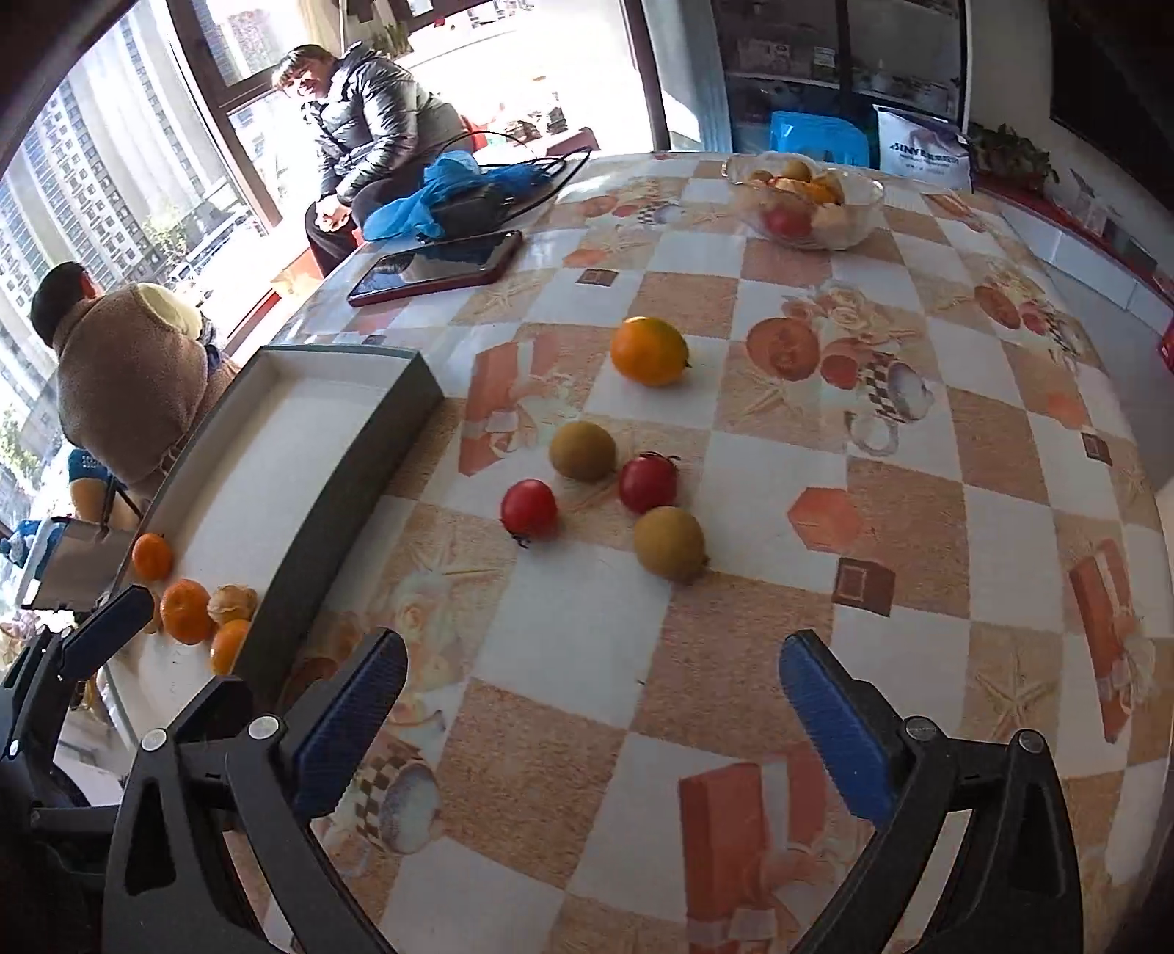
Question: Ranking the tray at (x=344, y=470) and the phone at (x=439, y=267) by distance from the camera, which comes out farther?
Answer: phone

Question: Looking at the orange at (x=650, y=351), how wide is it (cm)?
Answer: 3.7

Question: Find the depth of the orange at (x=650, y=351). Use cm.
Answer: 19.7

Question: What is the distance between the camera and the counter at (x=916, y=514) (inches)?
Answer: 6.2

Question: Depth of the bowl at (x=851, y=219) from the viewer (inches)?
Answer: 8.8

